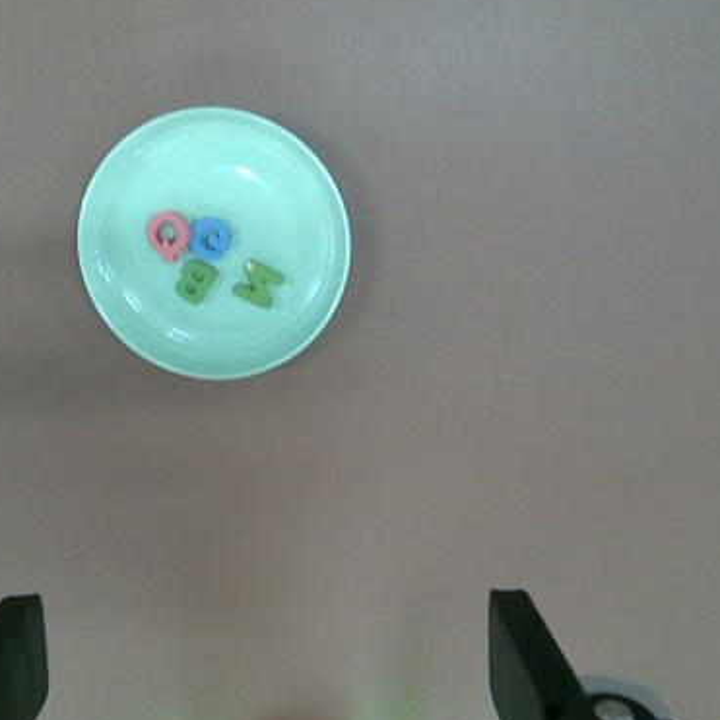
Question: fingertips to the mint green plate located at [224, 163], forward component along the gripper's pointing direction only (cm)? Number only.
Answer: 40.3

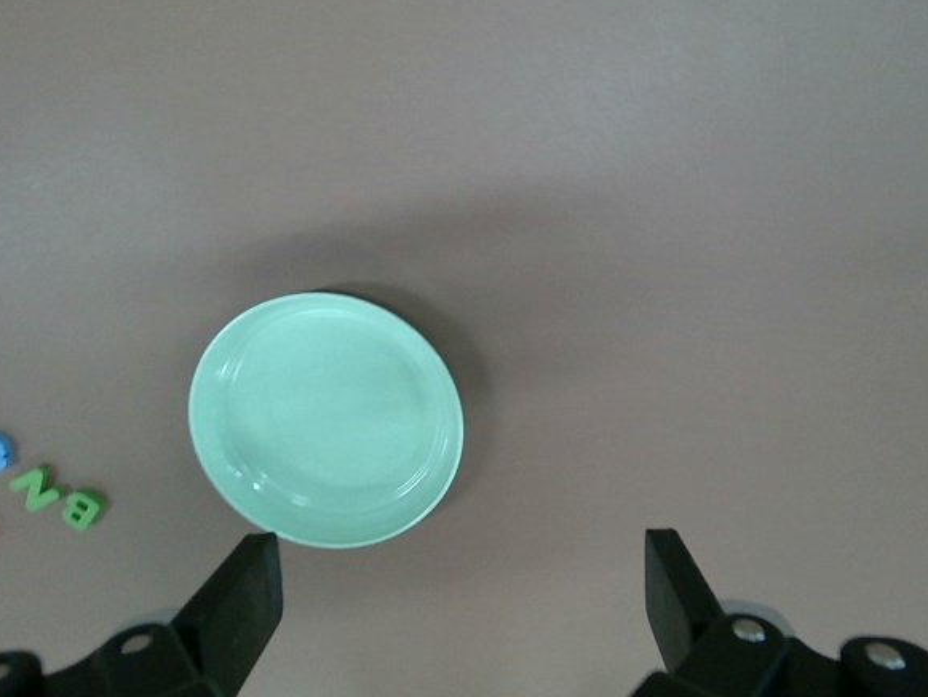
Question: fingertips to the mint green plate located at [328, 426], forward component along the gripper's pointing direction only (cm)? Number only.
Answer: 29.3

